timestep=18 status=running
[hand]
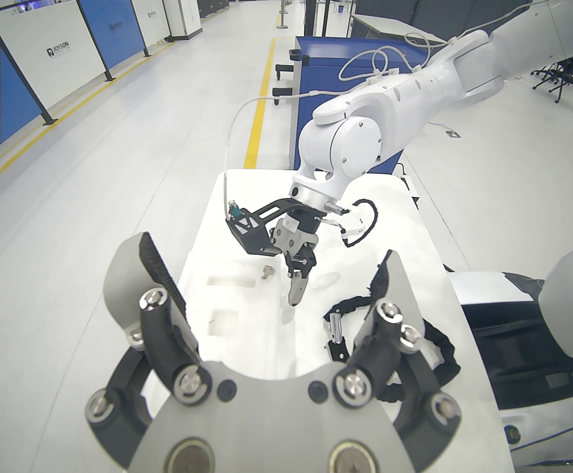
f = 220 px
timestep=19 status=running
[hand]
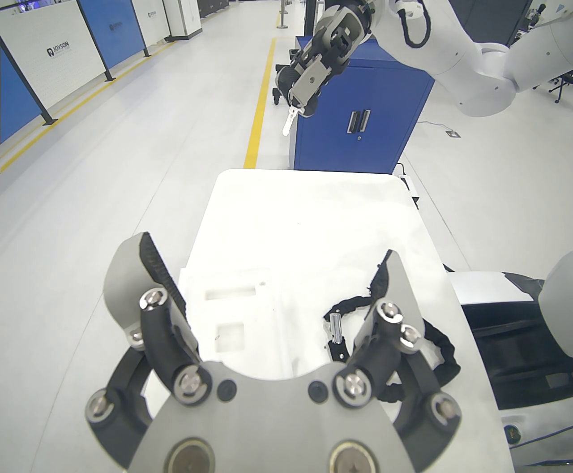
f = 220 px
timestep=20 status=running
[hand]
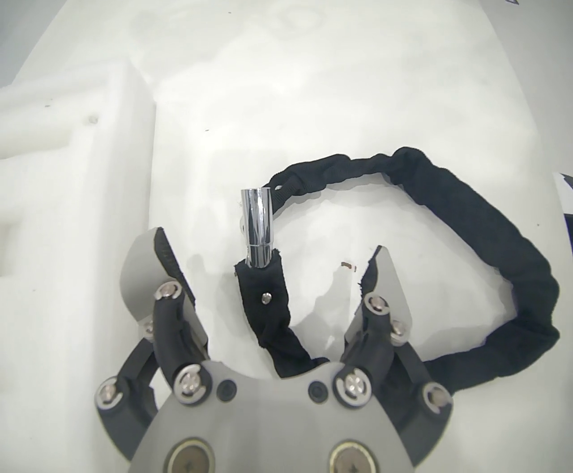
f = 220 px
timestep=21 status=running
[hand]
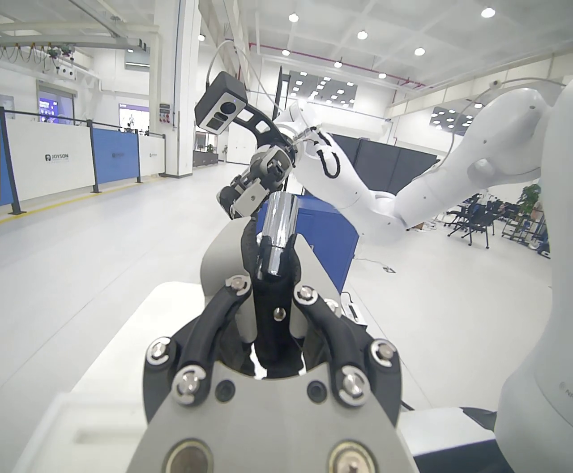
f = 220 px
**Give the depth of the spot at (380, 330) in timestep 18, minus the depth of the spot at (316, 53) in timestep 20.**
-14.0 centimetres

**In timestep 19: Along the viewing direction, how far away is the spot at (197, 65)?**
~345.9 centimetres

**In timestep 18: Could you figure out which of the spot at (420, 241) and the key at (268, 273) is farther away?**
the spot at (420, 241)

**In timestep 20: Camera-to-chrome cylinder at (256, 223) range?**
~12.6 centimetres

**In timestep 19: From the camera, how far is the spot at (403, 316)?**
~8.5 centimetres

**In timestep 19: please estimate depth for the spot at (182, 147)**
~192.8 centimetres

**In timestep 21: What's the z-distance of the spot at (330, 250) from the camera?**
~129.2 centimetres

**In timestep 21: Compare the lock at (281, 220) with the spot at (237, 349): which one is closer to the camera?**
the spot at (237, 349)

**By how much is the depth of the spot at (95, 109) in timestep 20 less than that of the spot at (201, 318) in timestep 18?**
22.8 centimetres

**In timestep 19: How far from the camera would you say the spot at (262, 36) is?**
~466.2 centimetres

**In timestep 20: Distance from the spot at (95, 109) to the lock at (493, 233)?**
~31.0 centimetres

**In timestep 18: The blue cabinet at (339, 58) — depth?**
~88.3 centimetres

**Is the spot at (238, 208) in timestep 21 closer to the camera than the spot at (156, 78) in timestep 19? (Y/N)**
Y

